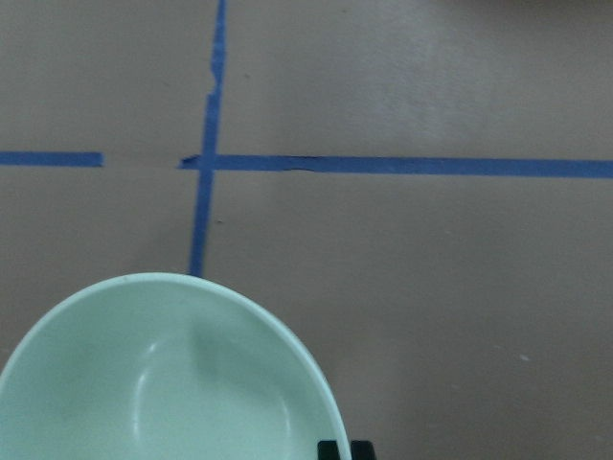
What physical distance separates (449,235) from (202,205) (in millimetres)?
145

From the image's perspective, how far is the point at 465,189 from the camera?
0.809ft

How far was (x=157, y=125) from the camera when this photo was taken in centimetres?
28.5

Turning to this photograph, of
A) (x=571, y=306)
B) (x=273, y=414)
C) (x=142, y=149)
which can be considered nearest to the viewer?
(x=273, y=414)

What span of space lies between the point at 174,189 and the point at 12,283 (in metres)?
0.121

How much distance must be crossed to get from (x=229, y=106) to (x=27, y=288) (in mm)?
171

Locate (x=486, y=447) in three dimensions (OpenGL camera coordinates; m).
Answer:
(0.089, -0.109, -0.220)

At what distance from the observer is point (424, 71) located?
0.863 ft

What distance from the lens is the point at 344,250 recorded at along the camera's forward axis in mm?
250

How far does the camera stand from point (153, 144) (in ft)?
0.927

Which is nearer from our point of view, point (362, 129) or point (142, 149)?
point (362, 129)

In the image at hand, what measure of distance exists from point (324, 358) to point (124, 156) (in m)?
0.177

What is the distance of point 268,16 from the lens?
287 mm

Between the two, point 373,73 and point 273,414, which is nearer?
point 273,414

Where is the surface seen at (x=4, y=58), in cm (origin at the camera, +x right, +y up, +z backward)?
(-21.7, 12.1, -31.5)

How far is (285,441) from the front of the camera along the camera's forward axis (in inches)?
7.62

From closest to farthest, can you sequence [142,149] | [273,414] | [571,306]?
[273,414]
[571,306]
[142,149]

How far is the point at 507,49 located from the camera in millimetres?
258

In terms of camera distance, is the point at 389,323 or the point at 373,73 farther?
the point at 373,73

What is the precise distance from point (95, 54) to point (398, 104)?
0.209 meters

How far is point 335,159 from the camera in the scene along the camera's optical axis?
261 mm

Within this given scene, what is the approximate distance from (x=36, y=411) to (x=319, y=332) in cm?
13.4

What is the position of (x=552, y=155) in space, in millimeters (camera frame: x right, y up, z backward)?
(134, 40, -243)
